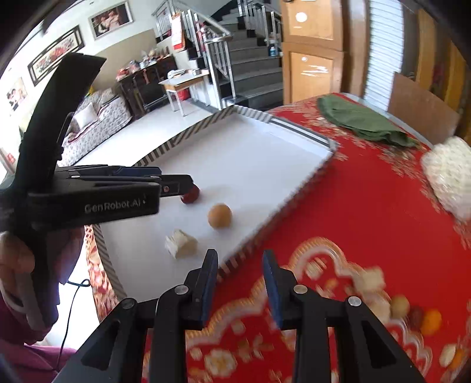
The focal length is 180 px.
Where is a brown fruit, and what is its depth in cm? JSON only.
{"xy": [219, 216], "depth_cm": 19.1}
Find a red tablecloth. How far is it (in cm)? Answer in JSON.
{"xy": [353, 221], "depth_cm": 18.8}
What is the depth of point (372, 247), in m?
0.17
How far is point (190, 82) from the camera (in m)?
1.75
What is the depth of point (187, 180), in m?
0.16
